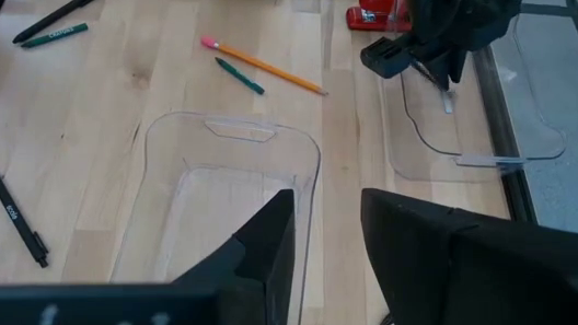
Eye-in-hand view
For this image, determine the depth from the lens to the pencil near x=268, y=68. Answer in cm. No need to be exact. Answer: 50
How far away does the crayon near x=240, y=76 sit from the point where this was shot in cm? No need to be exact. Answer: 50
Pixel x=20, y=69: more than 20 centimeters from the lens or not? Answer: yep
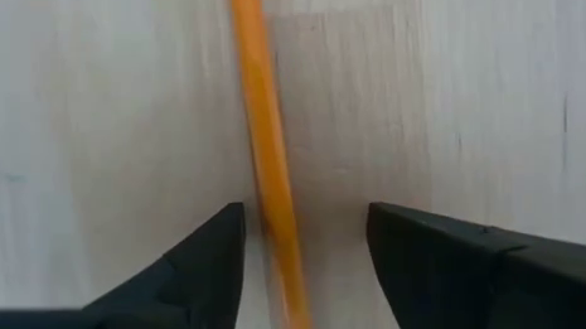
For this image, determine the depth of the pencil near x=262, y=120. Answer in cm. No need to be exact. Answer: 10
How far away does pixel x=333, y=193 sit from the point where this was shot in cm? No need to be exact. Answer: 10
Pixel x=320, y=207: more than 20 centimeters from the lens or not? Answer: nope
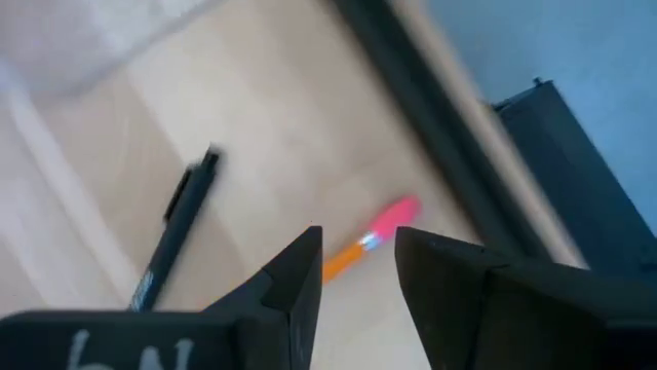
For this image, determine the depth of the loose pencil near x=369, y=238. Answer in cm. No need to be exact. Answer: 16
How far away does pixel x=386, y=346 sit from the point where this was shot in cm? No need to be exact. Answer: 16
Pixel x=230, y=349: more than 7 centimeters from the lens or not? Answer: nope
